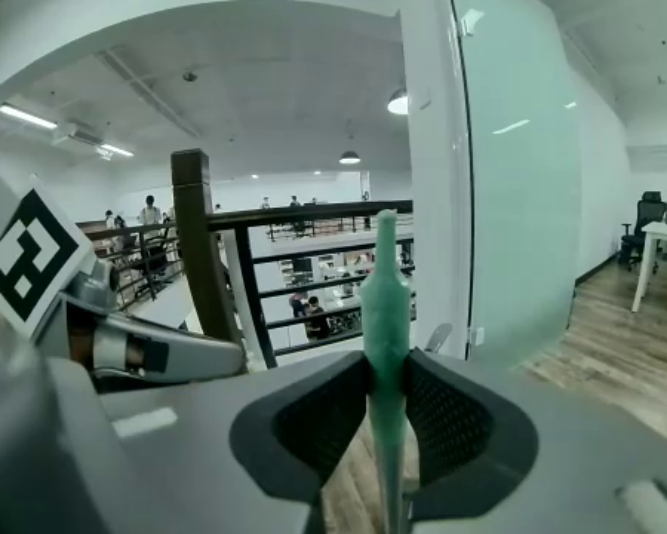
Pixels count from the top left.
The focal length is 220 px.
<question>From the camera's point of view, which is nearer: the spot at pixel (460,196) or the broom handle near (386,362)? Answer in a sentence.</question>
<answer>That's the broom handle near (386,362).</answer>
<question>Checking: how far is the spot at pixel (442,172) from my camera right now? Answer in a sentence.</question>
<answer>The depth is 81 cm.</answer>
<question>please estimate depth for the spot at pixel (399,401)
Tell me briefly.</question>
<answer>Around 11 cm.</answer>
